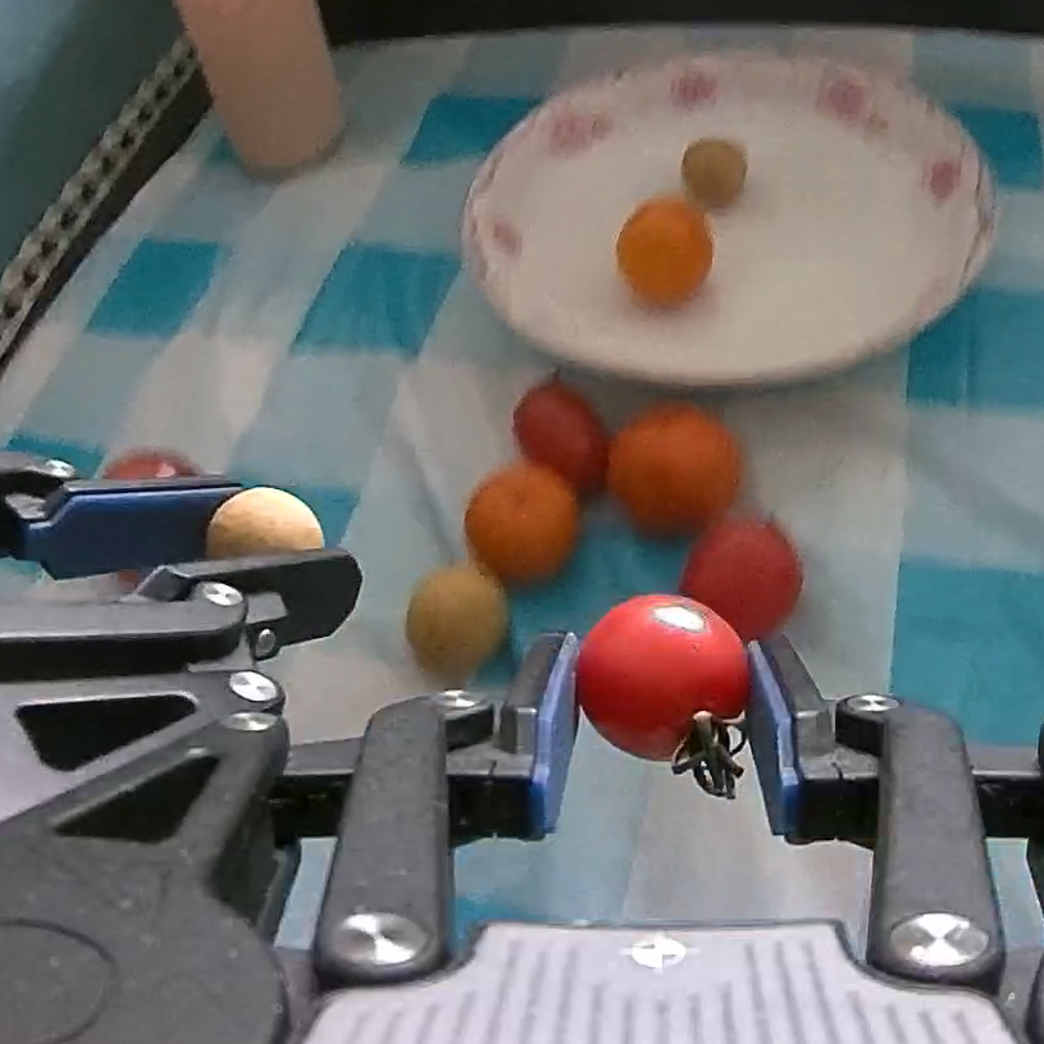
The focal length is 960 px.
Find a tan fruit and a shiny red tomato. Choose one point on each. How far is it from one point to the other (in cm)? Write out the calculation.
Tan fruit: pixel (264, 523), depth ≈ 18.2 cm
Shiny red tomato: pixel (661, 674), depth ≈ 13.4 cm
Offset in the image plane ≈ 8.2 cm
Depth offset = 18.2 - 13.4 = 4.8 cm
Straight-line distance = sqrt(offset in the image plane^2 + depth offset^2) = sqrt(8.2^2 + 4.8^2) = 9.5 cm
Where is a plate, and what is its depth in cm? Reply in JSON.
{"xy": [934, 149], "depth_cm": 33.0}
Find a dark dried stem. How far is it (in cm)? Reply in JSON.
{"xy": [710, 751], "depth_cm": 13.2}
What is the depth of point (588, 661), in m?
0.140
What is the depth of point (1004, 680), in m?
0.231
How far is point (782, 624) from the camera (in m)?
0.242
